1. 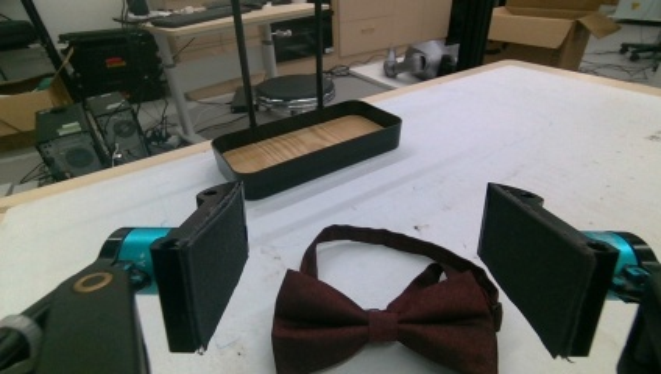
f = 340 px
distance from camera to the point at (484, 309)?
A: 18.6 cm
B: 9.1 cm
A
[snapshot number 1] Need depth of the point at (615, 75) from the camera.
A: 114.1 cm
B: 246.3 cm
B
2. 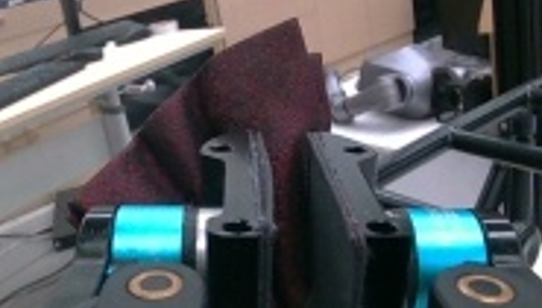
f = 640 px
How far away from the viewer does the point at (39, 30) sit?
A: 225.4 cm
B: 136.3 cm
A
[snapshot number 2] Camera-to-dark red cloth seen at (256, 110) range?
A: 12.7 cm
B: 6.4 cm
A
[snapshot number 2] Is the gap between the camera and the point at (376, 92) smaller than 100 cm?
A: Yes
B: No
B
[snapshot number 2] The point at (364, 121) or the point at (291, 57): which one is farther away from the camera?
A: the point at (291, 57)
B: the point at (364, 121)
B
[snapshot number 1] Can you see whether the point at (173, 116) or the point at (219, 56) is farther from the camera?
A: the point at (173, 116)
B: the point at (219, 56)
A
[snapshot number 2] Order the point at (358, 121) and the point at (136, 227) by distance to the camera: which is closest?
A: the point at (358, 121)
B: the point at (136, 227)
B
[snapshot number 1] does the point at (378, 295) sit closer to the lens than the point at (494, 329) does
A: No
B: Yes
A
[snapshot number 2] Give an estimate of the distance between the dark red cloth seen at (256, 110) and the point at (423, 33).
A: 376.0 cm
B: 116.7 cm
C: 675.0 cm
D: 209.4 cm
A
